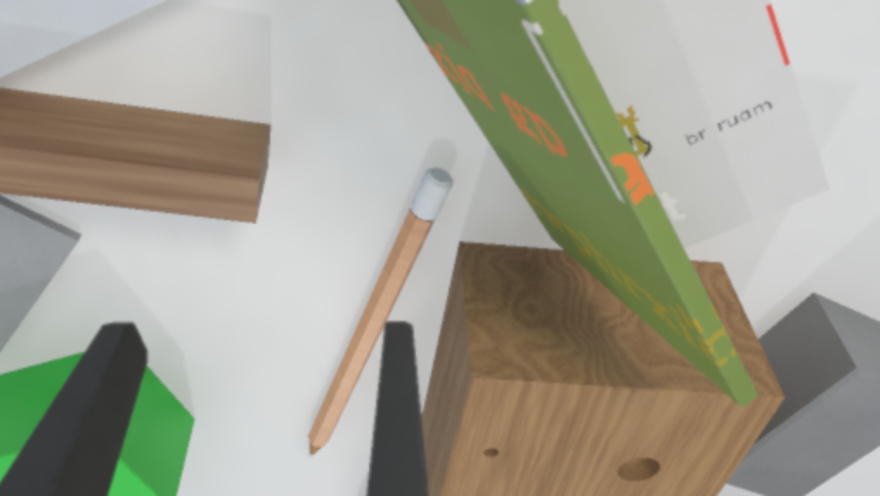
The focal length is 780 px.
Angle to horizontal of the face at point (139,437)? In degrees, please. Approximately 90 degrees
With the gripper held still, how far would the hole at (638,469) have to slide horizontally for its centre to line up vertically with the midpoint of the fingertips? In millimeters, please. Approximately 142 mm
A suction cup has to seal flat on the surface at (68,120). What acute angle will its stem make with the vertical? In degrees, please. Approximately 90 degrees
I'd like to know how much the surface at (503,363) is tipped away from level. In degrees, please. Approximately 90 degrees
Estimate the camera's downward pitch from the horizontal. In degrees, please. Approximately 48 degrees
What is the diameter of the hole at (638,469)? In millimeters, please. Approximately 12 mm
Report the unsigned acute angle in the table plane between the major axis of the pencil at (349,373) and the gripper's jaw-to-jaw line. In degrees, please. Approximately 68 degrees
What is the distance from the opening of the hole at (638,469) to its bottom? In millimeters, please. Approximately 6 mm
